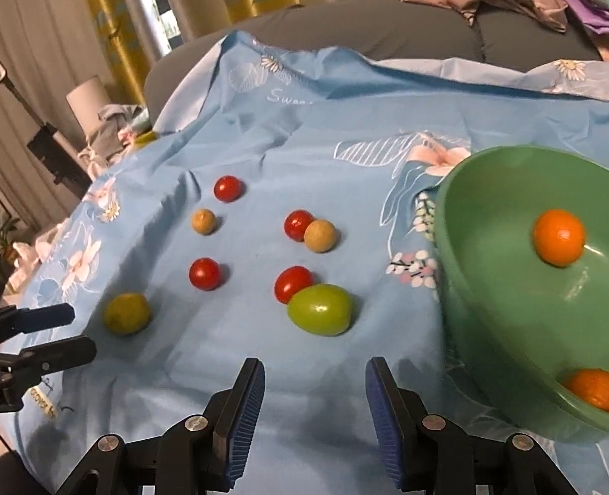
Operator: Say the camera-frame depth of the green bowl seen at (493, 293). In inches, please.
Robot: 7.1
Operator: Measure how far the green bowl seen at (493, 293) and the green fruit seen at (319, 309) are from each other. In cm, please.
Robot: 12.0
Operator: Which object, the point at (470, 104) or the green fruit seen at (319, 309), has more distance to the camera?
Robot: point at (470, 104)
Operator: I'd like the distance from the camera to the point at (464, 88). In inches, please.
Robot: 17.6
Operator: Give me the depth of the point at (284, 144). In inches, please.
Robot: 15.3
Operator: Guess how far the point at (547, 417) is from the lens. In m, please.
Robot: 0.079
